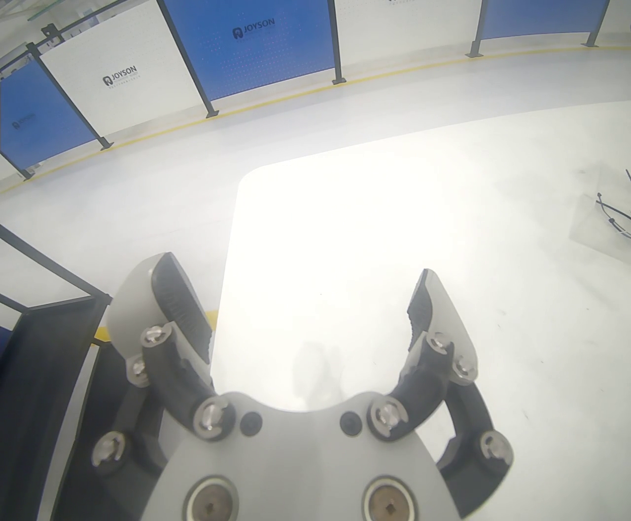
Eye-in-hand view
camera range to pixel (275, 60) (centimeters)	230.4
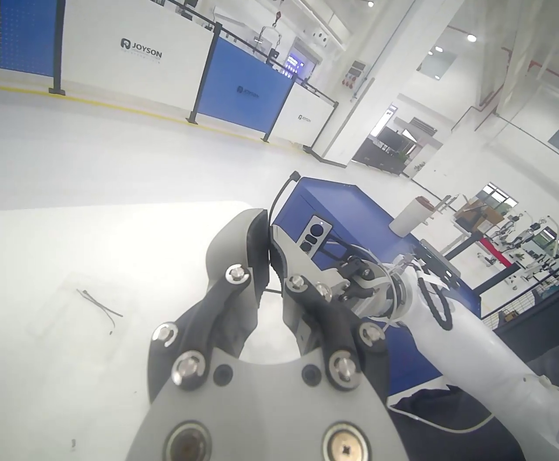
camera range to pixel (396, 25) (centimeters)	312.1
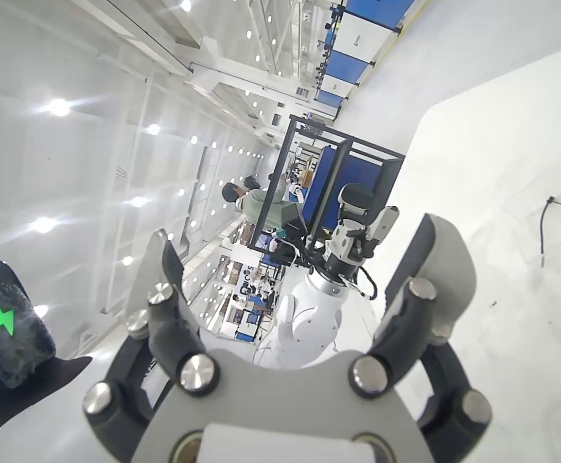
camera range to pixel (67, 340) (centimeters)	374.7
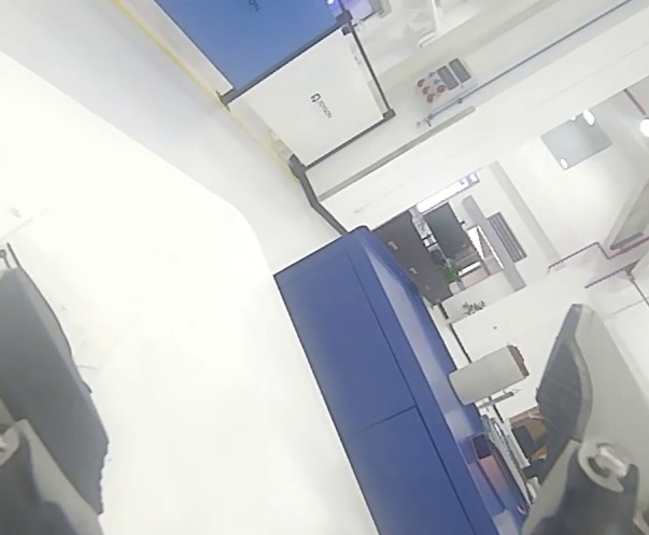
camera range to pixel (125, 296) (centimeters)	43.8
